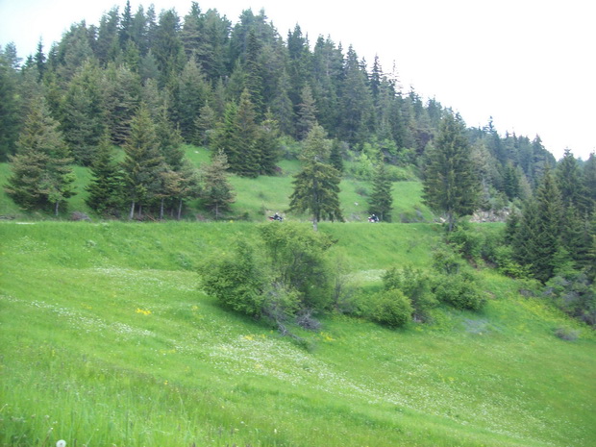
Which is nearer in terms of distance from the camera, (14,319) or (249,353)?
(14,319)

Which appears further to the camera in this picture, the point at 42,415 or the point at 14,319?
the point at 14,319

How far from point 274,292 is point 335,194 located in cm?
2451

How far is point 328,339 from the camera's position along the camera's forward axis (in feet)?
96.4

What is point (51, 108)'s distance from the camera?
62781 millimetres

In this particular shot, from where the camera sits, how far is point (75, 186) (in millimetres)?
47531

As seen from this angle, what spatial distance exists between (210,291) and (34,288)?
10702 millimetres

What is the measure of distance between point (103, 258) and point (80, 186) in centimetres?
2433

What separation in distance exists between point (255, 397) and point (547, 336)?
39813mm

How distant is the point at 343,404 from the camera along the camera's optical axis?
583 inches

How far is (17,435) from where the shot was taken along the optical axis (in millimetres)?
4992

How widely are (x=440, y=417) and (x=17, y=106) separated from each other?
2758 inches

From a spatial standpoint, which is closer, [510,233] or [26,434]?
[26,434]

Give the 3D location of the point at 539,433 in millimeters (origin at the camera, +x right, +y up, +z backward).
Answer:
(12943, -11219, -22000)

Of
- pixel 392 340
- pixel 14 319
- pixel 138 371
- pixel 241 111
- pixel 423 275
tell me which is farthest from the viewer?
pixel 241 111

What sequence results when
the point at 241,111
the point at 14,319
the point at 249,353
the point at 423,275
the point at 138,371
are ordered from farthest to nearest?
the point at 241,111, the point at 423,275, the point at 249,353, the point at 14,319, the point at 138,371

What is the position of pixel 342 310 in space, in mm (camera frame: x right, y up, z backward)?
(3902, -7553, -35875)

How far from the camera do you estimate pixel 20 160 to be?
44062 millimetres

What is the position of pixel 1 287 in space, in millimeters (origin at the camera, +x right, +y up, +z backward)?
(-13599, -2953, -18844)

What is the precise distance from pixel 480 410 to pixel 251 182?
57.6 meters

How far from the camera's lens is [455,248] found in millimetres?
54438

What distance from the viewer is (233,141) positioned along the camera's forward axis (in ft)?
249

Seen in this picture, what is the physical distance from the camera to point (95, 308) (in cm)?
2066
